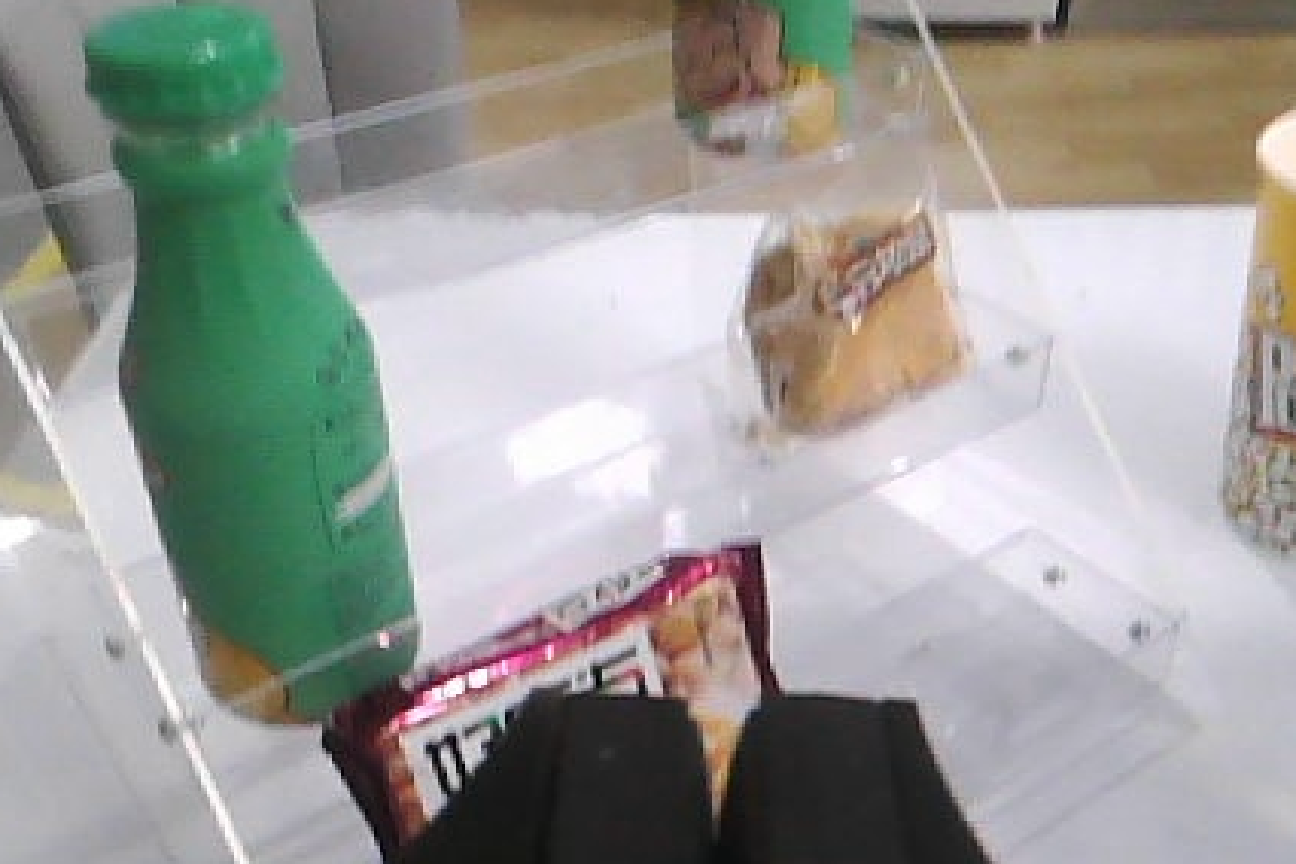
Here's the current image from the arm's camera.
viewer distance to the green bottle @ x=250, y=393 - 372 millimeters
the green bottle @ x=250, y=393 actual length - 195 millimeters
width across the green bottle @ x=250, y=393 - 62 millimeters
